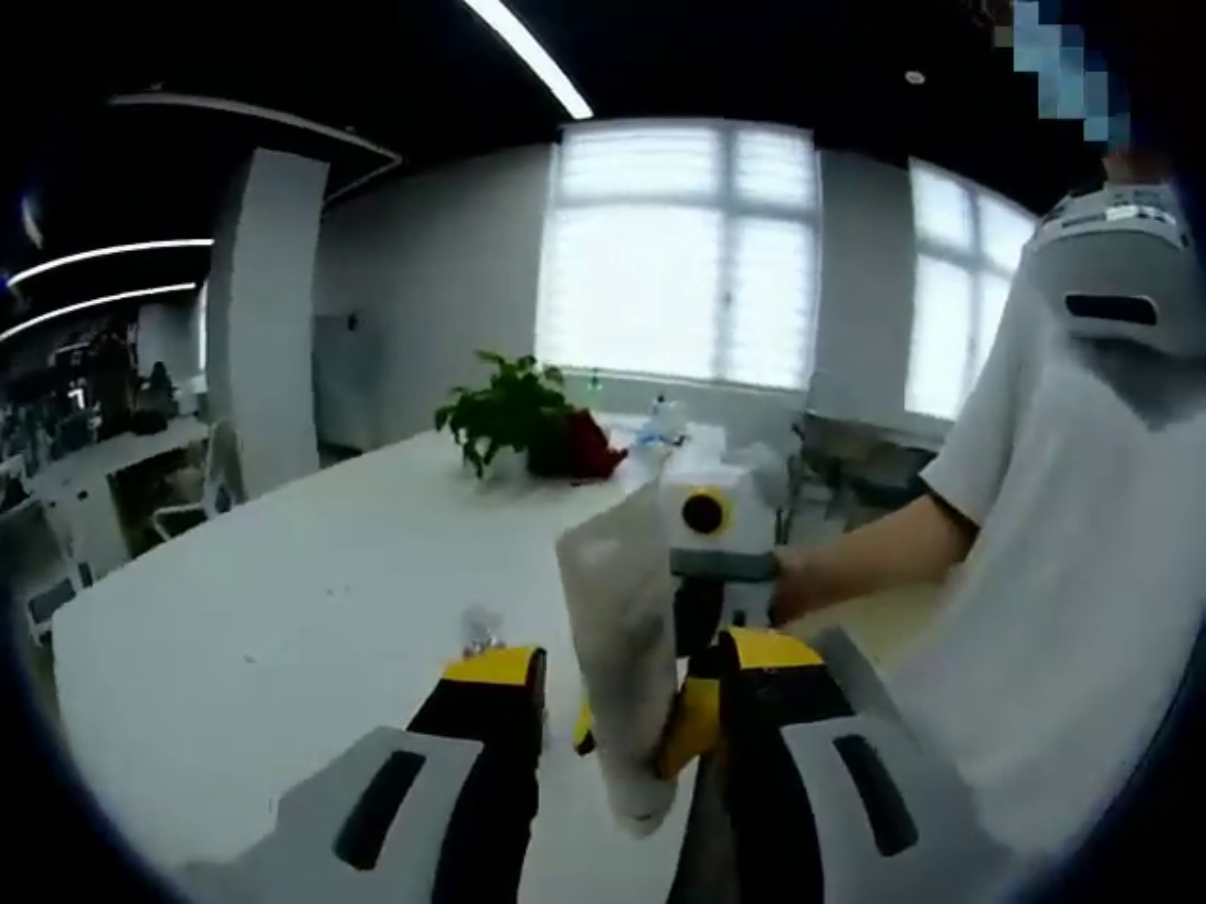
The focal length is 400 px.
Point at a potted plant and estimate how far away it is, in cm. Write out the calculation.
Location: (524, 415)
Endpoints: (476, 471), (564, 394)
Apparent size = sqrt((564 - 476)**2 + (471 - 394)**2) = 117 px
True size ~ 32.5 cm
Distance from the camera = focal length * true size / apparent size = 400 * 32.5 / 117 = 111.1 cm
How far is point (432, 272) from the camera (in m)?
2.62
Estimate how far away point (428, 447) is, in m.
1.33
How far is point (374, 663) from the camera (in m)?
0.42
